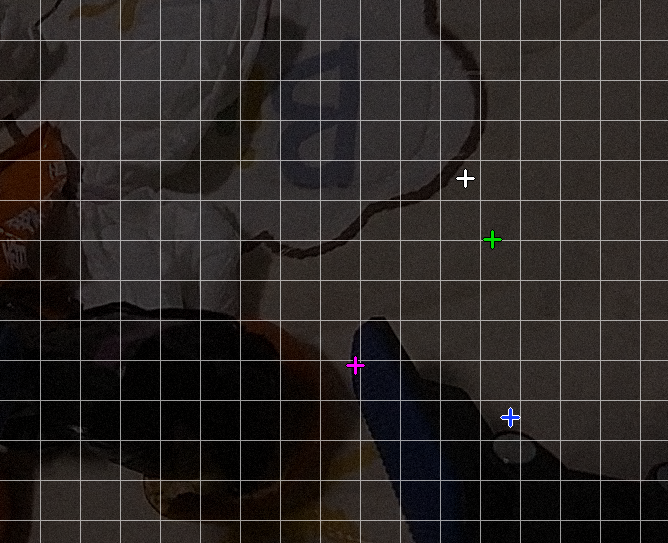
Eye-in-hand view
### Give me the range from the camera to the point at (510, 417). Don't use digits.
Fourteen centimetres.

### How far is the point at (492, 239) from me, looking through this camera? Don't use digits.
Sixteen centimetres.

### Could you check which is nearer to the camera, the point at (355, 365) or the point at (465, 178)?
The point at (355, 365).

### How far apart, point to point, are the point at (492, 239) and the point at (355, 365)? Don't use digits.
Five centimetres.

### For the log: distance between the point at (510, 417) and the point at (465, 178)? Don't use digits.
Six centimetres.

